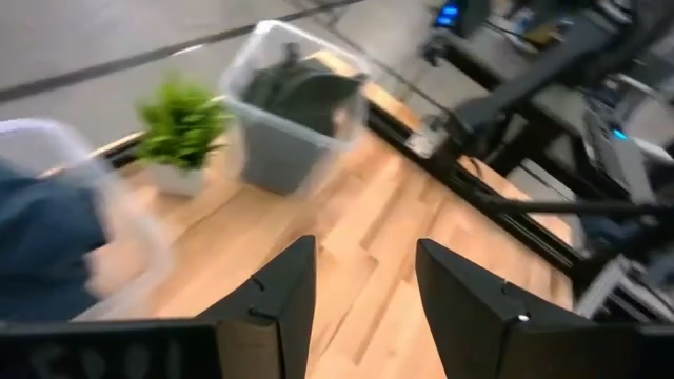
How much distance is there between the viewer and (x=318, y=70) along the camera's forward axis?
0.480 meters

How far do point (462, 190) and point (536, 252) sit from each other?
0.661 feet

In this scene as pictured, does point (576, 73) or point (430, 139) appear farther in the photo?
point (430, 139)

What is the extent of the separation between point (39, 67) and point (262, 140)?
166.9 cm

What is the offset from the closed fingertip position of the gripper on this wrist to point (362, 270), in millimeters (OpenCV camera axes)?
(24, 97, 401)

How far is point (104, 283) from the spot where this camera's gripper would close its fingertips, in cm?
37.2

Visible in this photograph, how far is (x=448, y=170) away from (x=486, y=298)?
0.682 meters

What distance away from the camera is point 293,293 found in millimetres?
70

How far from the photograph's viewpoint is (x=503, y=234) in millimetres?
703

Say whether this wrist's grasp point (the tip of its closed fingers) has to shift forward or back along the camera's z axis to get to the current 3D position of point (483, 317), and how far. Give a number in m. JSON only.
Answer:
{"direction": "back", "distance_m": 0.043}

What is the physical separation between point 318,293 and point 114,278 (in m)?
0.239

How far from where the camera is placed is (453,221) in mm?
665

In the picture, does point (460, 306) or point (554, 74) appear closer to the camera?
point (460, 306)

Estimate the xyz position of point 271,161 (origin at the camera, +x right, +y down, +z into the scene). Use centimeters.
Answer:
(-9.6, -4.3, 47.5)

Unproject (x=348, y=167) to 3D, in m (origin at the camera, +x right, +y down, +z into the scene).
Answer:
(0.015, -0.046, 0.638)

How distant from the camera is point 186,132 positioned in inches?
15.75

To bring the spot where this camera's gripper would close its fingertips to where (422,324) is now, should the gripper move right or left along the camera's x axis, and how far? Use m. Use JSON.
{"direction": "right", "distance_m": 0.110}

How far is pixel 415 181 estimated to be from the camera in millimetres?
693

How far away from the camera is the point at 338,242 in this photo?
0.524m

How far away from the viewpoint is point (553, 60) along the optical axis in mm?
597

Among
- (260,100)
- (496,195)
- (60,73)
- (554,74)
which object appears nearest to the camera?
(260,100)

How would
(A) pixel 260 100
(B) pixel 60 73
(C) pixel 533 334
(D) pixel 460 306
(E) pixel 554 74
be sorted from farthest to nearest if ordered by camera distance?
(B) pixel 60 73, (E) pixel 554 74, (A) pixel 260 100, (D) pixel 460 306, (C) pixel 533 334

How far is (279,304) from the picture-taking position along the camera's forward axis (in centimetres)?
6.4

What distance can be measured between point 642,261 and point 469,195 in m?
0.337

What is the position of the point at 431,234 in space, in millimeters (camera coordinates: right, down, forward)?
(165, 76, 617)

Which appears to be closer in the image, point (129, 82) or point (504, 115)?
point (504, 115)

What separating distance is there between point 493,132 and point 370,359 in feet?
1.520
